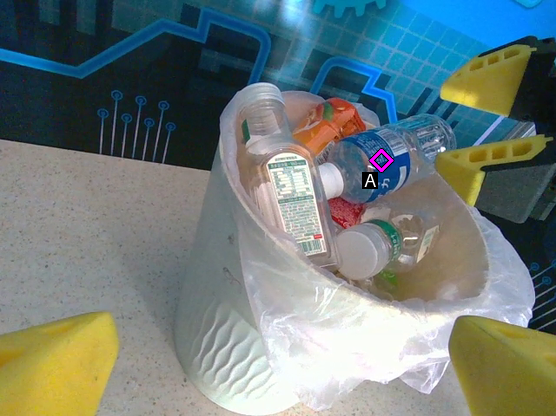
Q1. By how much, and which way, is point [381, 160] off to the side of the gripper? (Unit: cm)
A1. 8.2 cm right

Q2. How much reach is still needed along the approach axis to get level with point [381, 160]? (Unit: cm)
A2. About 20.6 cm

